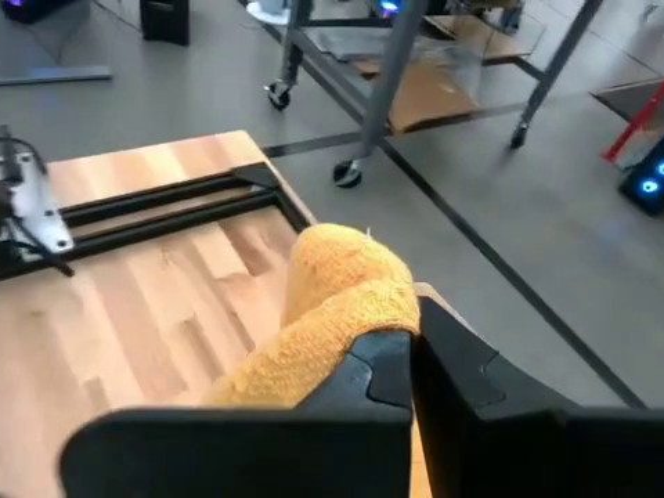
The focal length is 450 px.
Does the spot at (448, 425) or the spot at (343, 39) sit farther from the camera? Answer: spot at (343, 39)
Give an estimate of the distance between the spot at (411, 226) and the spot at (53, 90). Measure in metres. Answer: 1.60
depth from camera for the spot at (548, 241)
Measure in metres. Answer: 2.05
